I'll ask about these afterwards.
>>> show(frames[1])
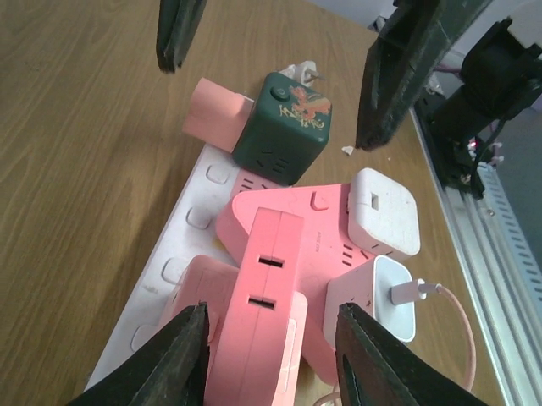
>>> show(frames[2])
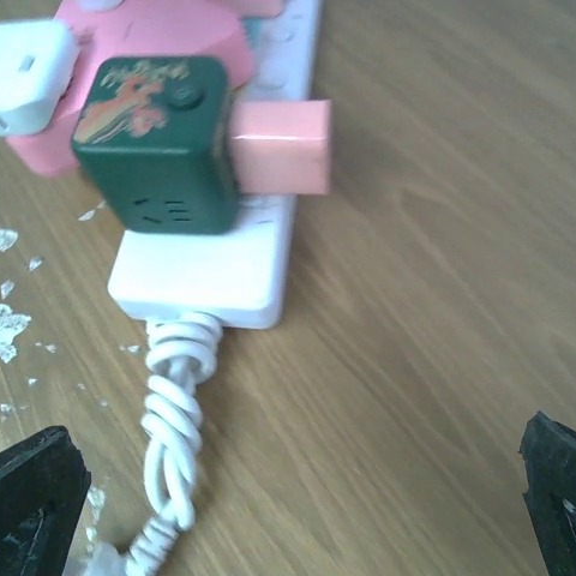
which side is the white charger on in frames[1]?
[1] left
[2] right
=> 2
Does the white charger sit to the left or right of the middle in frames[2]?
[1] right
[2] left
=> 2
